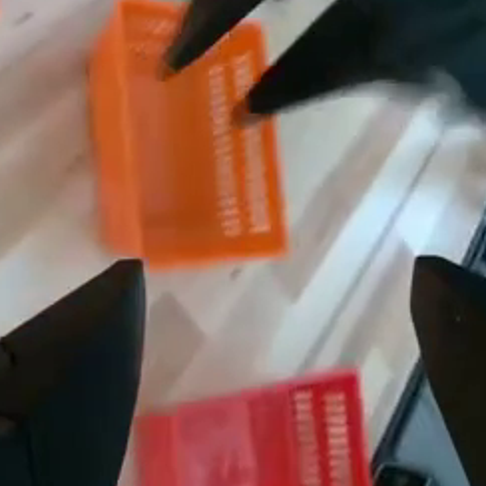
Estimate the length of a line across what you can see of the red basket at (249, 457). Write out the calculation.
Physical size ≈ 14.6 cm
Opposite edges: (140, 465), (365, 449)
Apparent size = √((365 − 140)² + (465 − 449)²) = 226 px
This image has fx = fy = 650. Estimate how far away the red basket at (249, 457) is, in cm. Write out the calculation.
Depth = focal length × physical size ÷ apparent size = 650 × 14.6 ÷ 226 = 42.0 cm
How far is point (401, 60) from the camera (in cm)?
24.7
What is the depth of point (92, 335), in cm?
7.7
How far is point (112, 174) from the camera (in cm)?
37.8
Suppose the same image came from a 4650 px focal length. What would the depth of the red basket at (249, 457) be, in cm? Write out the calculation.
Depth = focal length × physical size ÷ apparent size = 4650 × 14.6 ÷ 226 = 300.4 cm
